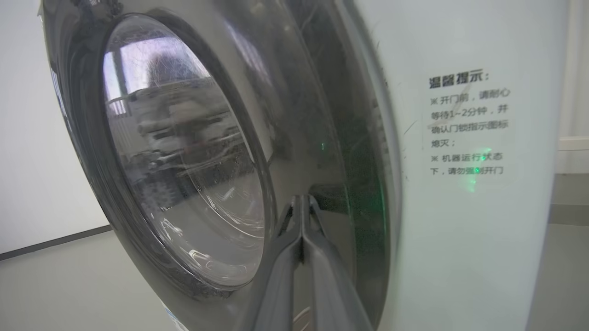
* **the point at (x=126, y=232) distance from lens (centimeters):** 33
